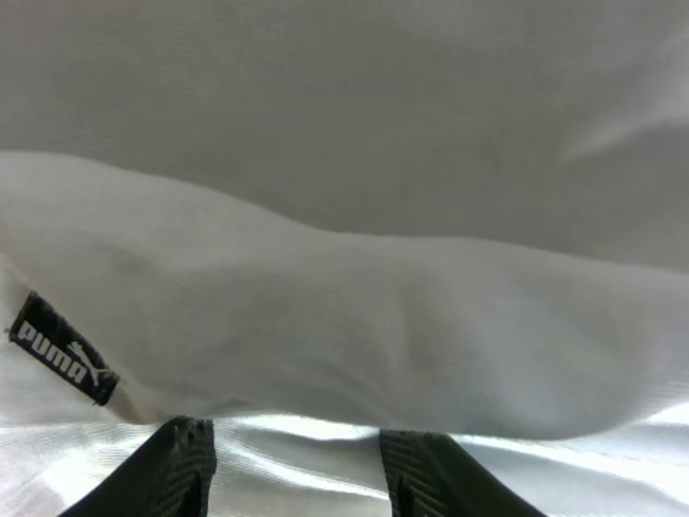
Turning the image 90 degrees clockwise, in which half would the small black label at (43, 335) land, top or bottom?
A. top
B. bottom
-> A
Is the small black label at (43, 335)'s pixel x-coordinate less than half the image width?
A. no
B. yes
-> B
